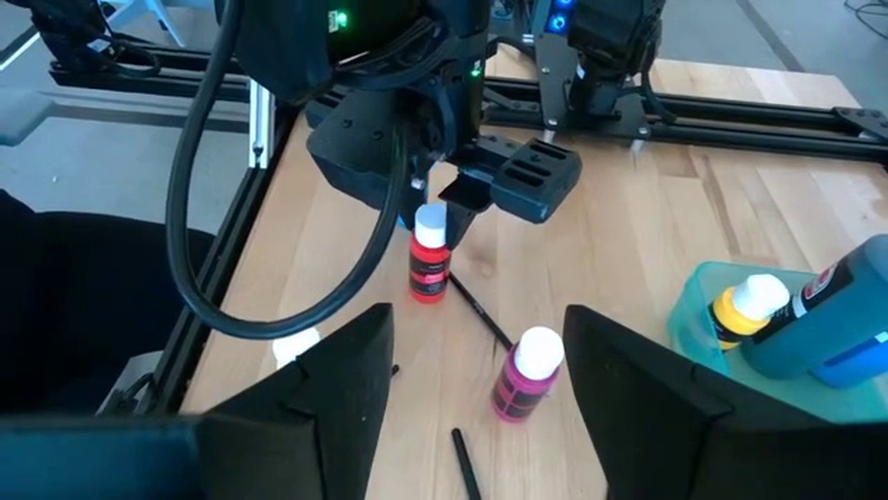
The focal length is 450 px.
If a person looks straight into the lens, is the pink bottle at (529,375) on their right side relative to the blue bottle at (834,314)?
Yes.
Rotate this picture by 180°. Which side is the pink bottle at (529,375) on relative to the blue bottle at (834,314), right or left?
Right.
